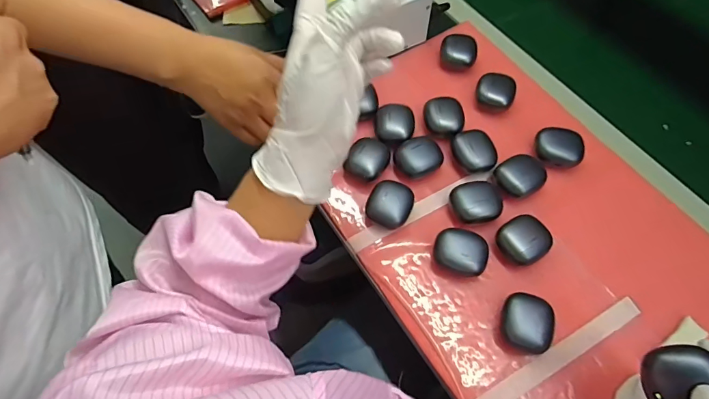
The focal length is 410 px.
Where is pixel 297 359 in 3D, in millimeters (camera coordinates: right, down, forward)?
(-76, 214, 548)

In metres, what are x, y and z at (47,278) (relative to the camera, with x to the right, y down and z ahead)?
(-0.263, 0.067, 0.351)

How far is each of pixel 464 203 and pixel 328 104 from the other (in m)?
0.254

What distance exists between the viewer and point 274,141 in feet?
0.935

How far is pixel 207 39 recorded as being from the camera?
407 millimetres

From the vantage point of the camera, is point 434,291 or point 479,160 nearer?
point 434,291

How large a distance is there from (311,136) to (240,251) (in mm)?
99

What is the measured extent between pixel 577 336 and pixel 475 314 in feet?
0.345

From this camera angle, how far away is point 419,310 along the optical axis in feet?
1.420

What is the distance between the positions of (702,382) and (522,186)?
0.793 ft

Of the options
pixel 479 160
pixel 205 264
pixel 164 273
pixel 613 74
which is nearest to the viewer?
pixel 205 264

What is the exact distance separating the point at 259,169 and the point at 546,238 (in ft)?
1.071

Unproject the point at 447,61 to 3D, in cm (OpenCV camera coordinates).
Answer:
(13.0, -19.4, 57.6)

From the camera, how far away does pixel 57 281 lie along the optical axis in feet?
1.195

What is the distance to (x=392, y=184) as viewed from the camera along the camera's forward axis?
479 mm

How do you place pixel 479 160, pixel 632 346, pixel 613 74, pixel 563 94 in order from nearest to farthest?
pixel 632 346, pixel 479 160, pixel 563 94, pixel 613 74

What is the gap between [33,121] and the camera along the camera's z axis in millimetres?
267

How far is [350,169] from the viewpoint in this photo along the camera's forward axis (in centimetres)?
49.6

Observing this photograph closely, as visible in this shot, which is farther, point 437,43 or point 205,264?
point 437,43

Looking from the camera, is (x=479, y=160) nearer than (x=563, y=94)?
Yes

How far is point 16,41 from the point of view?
0.258m

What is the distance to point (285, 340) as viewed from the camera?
41.56 inches

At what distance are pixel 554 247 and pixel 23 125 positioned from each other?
1.598ft
